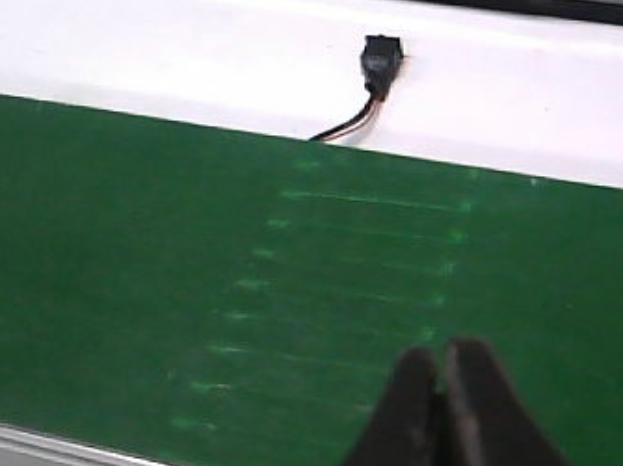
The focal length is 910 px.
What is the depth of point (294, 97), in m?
0.51
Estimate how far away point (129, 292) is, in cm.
35.3
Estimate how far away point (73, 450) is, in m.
0.32
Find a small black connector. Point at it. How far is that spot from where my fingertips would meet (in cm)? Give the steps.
Where the fingertips would meet: at (458, 419), depth ≈ 11.7 cm
Small black connector: at (380, 54), depth ≈ 50.4 cm
Ahead = object depth - fingertip depth = 50.4 - 11.7 = 38.7 cm
Right of the fingertips ≈ -3.3 cm
Down from the fingertips ≈ -9.5 cm
Distance = √(ahead² + right² + down²) = √(38.7² + (-3.3)² + (-9.5)²) = 40.0 cm
